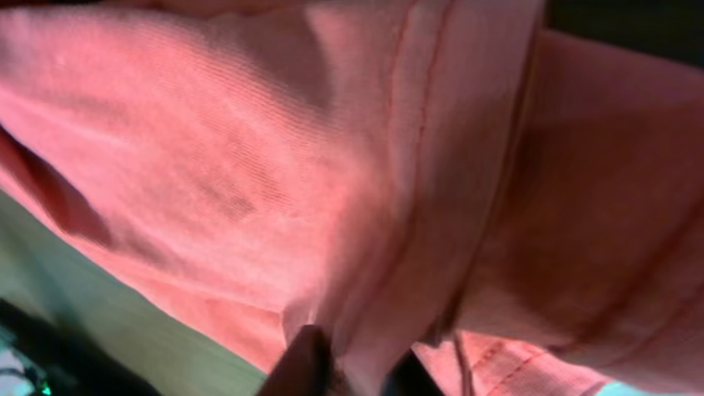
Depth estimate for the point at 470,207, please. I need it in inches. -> Roughly 2.8 in.
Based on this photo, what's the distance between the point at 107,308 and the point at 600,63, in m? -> Looks like 0.301 m.
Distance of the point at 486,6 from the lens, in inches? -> The point at 486,6 sits about 2.4 in away.
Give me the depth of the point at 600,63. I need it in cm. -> Depth: 6.6 cm.
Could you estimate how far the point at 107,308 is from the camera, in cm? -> Its depth is about 26.5 cm.
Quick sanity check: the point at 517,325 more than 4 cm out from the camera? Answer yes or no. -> Yes.
